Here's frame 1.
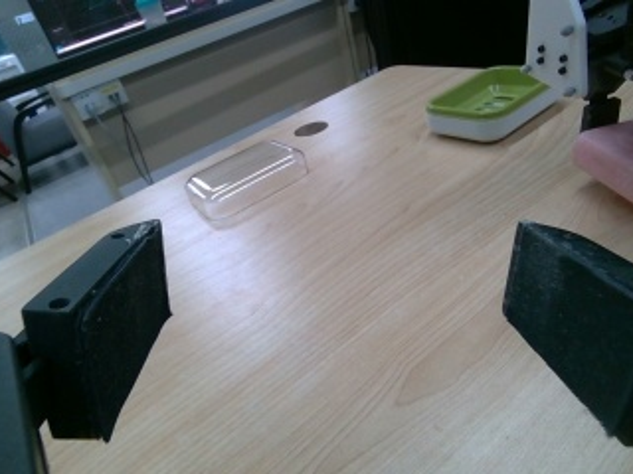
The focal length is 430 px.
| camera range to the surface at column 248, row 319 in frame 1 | 0.324 meters |
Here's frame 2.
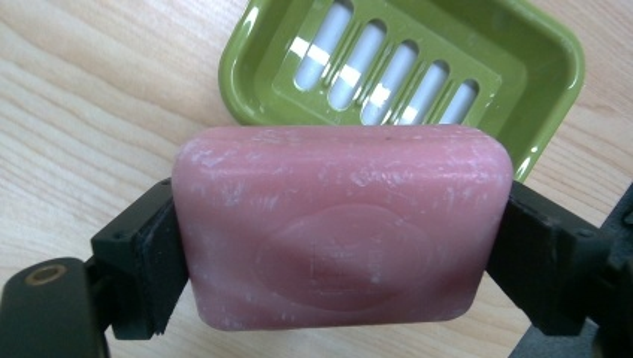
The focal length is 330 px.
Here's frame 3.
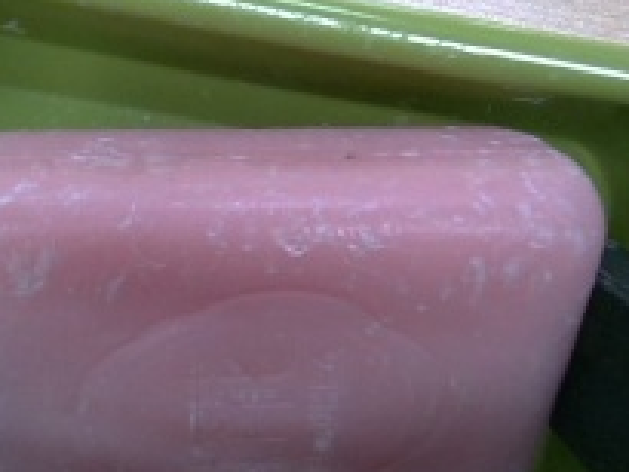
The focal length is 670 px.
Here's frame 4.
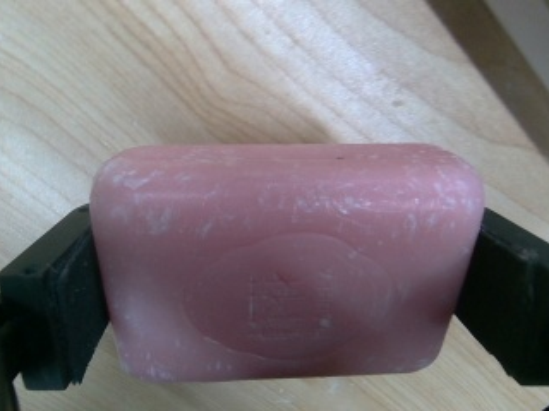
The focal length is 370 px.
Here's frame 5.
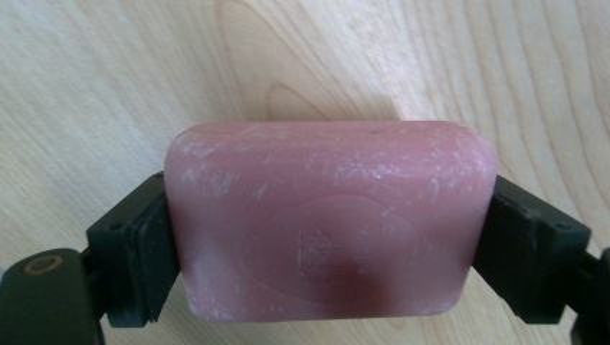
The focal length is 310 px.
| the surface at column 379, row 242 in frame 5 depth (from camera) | 0.069 meters |
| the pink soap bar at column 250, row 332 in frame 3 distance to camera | 0.070 meters |
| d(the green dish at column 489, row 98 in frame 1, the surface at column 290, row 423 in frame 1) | 0.444 meters |
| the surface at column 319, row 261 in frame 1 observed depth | 0.359 meters |
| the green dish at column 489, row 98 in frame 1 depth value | 0.518 meters |
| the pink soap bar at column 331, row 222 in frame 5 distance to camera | 0.067 meters |
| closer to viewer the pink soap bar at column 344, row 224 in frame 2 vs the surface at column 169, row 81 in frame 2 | the pink soap bar at column 344, row 224 in frame 2 |
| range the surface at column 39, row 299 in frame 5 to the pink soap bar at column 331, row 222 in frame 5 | 0.052 meters |
